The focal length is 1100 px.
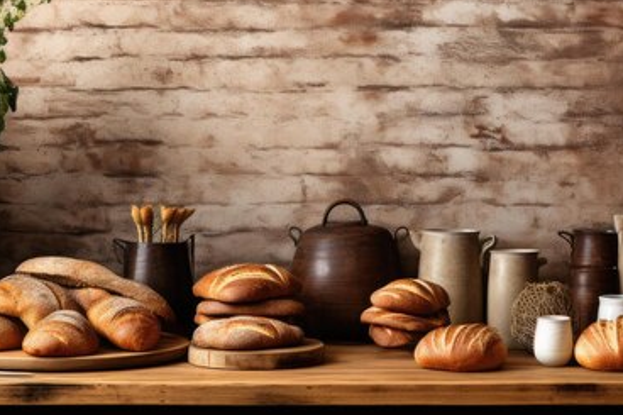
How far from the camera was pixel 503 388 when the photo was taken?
2357mm

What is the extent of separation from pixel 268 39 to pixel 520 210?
2.89 feet

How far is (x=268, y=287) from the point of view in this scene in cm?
273

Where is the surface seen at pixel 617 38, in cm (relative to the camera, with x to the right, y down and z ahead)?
(88, -49, 315)

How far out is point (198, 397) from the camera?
92.8 inches

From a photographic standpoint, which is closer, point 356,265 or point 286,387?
point 286,387

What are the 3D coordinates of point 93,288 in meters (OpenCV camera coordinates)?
(-0.55, 0.21, 2.78)

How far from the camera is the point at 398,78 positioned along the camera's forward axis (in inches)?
125

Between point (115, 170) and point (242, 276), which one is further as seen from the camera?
point (115, 170)

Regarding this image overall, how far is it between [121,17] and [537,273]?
1.39 metres

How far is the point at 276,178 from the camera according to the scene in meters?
3.20

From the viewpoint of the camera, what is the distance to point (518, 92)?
125 inches

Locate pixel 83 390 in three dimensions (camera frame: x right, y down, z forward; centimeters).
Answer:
(-49, 39, 237)

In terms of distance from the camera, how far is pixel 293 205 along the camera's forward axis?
3.21 meters

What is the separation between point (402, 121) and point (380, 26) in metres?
0.28

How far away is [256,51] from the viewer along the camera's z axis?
3191 millimetres

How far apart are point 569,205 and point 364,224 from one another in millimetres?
622

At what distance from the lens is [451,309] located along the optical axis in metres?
2.95

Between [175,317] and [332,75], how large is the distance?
2.78 ft

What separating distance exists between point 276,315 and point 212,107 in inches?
29.6

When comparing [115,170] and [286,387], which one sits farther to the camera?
[115,170]
